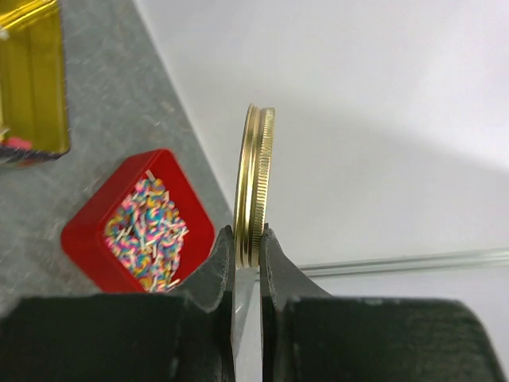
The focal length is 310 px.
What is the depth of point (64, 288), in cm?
32.6
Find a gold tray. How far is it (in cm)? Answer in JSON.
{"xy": [33, 69], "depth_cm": 30.6}
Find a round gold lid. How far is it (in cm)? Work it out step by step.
Position in the image: (258, 127)
Edge pixels: (244, 266), (260, 109)
Size in the image = √((260 − 244)² + (266 − 109)²) = 158 px
Actual size ≈ 6.7 cm
Depth = focal length × actual size / size in the image = 310 × 6.7 / 158 = 13.1 cm
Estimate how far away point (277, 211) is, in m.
0.746
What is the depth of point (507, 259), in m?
0.672
